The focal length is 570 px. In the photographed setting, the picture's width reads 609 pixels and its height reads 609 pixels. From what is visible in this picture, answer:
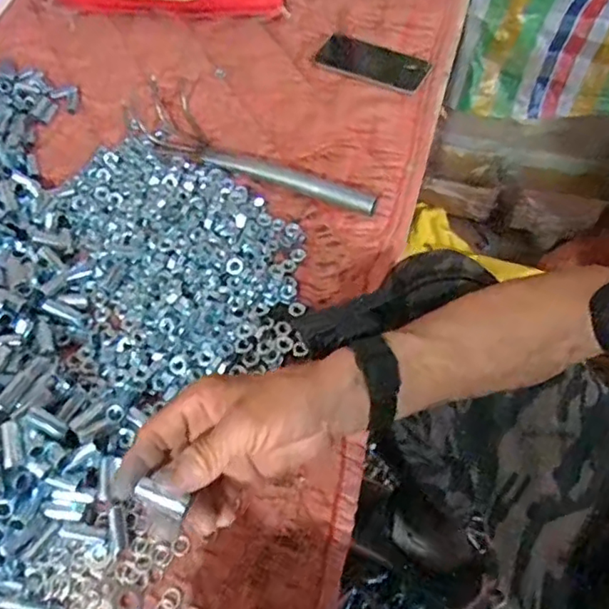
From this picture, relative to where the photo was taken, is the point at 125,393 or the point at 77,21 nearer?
the point at 125,393

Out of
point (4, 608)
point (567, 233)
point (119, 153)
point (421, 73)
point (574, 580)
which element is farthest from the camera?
point (567, 233)

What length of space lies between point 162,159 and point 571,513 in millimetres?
547

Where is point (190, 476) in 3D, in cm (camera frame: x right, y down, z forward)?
(-7.0, 10.5, 35.5)

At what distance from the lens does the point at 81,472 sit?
1.503ft

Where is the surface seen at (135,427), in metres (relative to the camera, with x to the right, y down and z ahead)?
(-0.142, 0.104, 0.486)

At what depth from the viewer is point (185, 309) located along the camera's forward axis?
0.538 meters

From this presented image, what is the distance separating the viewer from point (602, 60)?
38.55 inches

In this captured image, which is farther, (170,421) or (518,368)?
(518,368)

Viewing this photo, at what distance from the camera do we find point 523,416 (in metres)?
0.480

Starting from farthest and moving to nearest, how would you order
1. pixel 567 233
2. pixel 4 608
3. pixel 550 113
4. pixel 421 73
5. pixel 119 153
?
pixel 567 233 → pixel 550 113 → pixel 421 73 → pixel 119 153 → pixel 4 608

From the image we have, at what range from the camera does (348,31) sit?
0.816 metres

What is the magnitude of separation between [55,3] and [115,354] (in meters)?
0.561

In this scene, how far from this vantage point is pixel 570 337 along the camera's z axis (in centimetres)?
43.2

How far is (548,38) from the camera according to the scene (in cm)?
94.1

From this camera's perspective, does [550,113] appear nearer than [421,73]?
No

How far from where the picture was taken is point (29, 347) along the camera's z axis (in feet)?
1.695

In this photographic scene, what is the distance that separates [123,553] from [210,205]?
1.109ft

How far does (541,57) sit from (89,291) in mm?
852

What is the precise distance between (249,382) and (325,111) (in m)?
0.452

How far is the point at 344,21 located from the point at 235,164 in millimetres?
325

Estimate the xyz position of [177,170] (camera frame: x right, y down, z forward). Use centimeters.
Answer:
(-14.2, -15.0, 63.4)

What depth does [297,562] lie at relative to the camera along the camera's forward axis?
0.452 m
